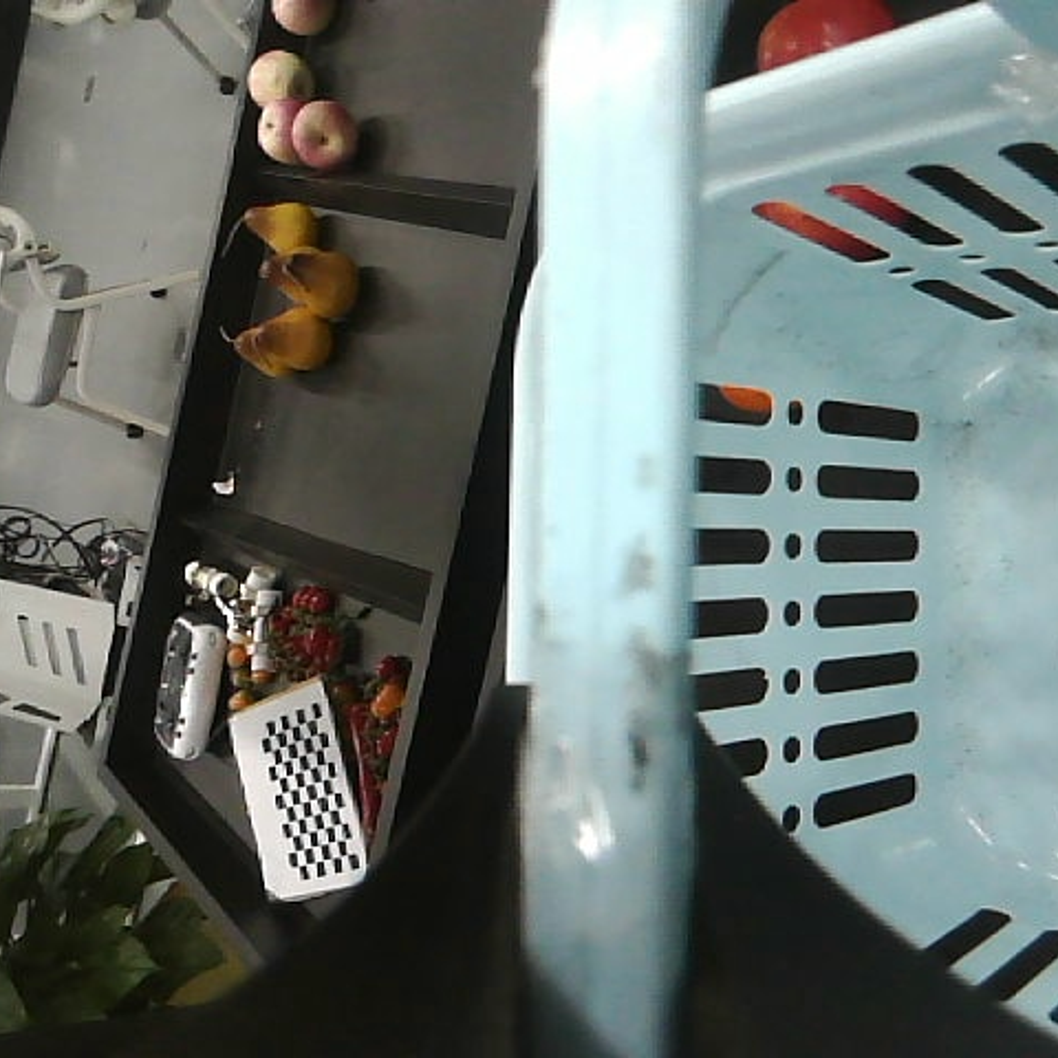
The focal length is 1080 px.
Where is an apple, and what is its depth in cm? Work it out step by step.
Position in the image: (325, 131)
Edge pixels: (325, 100), (325, 168)
Apparent span = 168 − 100 = 68 px
Physical span ≈ 7.6 cm
Distance = focal length × physical span ÷ apparent span = 1080 × 7.6 ÷ 68 = 120.7 cm
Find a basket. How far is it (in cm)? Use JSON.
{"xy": [1003, 618], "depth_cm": 30.8}
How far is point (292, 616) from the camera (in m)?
1.226
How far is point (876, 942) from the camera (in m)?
0.072
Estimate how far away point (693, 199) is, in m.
0.089
